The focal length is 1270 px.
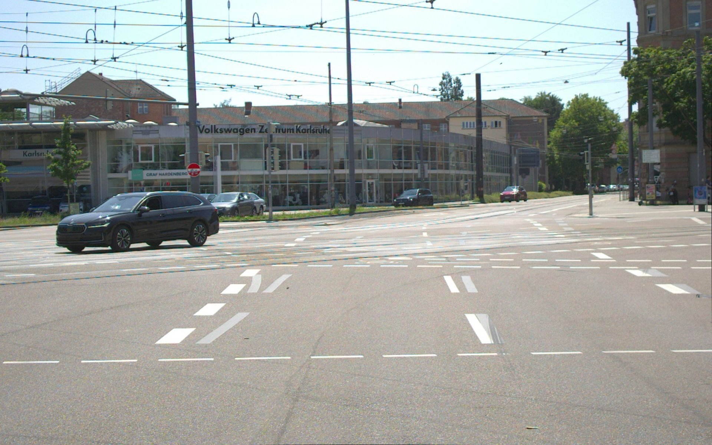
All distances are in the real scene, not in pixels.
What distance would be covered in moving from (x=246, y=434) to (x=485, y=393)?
7.65 feet

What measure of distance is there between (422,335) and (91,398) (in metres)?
5.04

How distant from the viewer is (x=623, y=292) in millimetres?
18988

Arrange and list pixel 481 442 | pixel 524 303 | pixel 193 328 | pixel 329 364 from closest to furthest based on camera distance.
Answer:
1. pixel 481 442
2. pixel 329 364
3. pixel 193 328
4. pixel 524 303

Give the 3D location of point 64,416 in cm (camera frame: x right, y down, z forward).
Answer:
(-201, 137, 882)

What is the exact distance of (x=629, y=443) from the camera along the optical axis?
7.86 m

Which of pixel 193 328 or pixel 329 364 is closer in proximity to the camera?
pixel 329 364

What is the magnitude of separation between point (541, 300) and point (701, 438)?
32.5 ft

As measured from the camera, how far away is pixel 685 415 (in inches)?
347

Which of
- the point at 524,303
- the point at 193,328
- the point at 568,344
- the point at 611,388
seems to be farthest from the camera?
the point at 524,303

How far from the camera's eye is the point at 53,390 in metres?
10.1

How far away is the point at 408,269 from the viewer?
2325 centimetres

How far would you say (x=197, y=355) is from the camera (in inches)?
475

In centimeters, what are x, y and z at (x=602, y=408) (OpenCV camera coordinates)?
(177, 135, 908)

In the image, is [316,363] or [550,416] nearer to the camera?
[550,416]

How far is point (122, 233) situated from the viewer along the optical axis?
104 feet

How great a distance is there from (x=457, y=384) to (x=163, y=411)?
8.41 ft

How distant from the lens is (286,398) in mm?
9598

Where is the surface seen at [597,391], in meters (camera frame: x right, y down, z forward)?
(1.91, 1.35, 9.96)

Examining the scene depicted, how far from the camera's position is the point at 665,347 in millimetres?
12659

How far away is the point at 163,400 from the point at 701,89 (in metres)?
73.1

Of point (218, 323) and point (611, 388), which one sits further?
point (218, 323)

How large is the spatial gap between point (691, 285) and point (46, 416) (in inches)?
532
